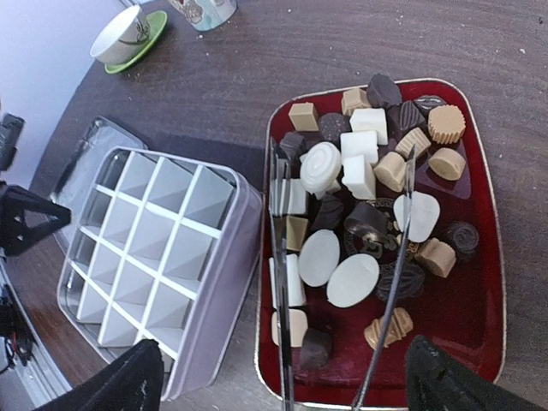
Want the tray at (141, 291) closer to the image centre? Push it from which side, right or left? left
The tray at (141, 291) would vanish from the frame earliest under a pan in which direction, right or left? right
